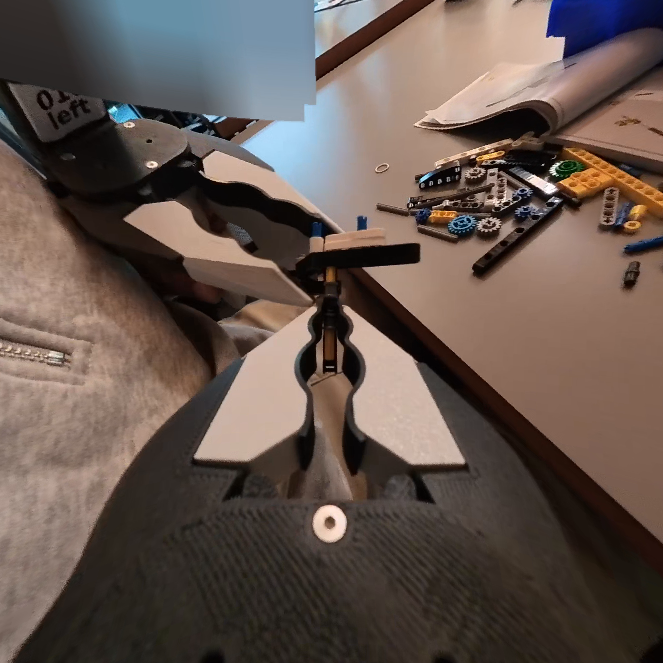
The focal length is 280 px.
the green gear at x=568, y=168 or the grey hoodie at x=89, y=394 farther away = The green gear
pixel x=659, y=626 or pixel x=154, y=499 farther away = Pixel x=659, y=626
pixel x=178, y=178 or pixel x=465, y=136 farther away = Pixel x=465, y=136
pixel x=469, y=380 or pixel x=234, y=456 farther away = Pixel x=469, y=380
